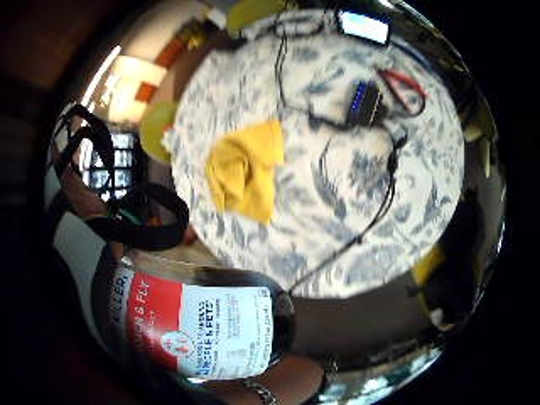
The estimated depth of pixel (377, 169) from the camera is 16.4 cm.
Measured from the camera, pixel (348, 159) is 18.1 cm away.
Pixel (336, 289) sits 20.4 cm from the camera.
